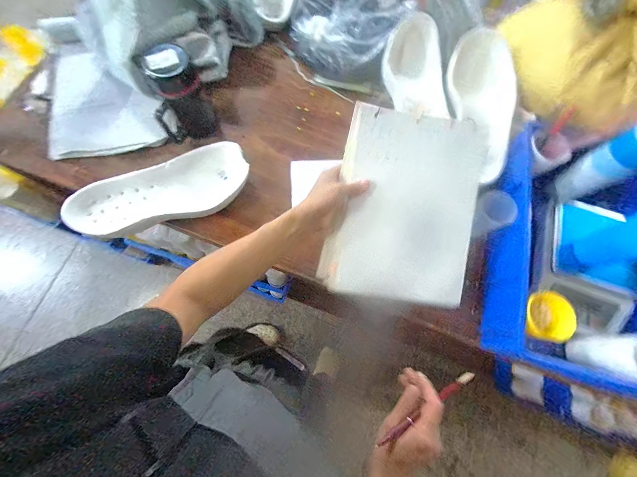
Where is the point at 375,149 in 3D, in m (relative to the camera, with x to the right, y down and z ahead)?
(0.089, -0.140, 0.434)

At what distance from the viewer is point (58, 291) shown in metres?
1.304

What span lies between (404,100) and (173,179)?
0.464 meters

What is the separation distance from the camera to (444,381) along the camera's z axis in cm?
128.8

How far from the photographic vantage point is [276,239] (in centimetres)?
40.0

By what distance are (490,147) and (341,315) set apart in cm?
100.6

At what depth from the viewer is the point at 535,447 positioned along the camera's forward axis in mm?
1152

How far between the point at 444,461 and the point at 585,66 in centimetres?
150.3

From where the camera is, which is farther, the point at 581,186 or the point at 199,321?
the point at 581,186

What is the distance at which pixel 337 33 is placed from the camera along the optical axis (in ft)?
1.873

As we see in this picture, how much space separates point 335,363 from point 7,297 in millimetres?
1538

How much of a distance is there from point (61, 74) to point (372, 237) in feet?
2.243

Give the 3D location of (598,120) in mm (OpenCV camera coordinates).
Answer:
(439, -185, 435)

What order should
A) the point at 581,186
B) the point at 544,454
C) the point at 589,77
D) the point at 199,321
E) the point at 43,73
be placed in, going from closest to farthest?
the point at 199,321, the point at 589,77, the point at 581,186, the point at 43,73, the point at 544,454

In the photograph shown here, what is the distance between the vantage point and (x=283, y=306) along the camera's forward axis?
53.39 inches

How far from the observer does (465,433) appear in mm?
1228

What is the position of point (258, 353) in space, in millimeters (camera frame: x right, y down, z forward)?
(-114, 219, 530)

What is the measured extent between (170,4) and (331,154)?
1.362 feet

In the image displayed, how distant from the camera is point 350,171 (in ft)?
1.434

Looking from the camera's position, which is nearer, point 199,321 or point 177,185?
point 199,321

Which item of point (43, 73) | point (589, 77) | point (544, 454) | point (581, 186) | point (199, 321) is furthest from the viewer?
point (544, 454)

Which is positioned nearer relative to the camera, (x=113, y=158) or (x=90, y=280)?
(x=113, y=158)

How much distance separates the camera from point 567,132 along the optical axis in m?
0.462
